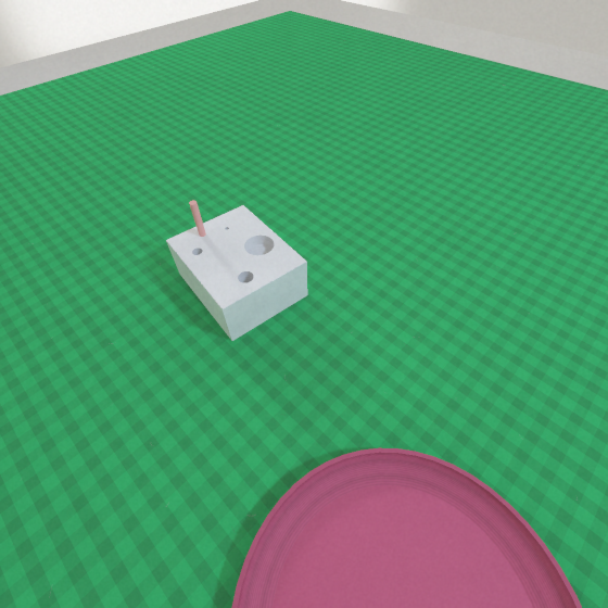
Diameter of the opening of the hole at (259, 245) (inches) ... 1
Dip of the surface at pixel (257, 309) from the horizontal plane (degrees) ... 90
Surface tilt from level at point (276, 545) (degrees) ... 23
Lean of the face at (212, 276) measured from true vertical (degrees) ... 90
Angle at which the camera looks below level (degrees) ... 51
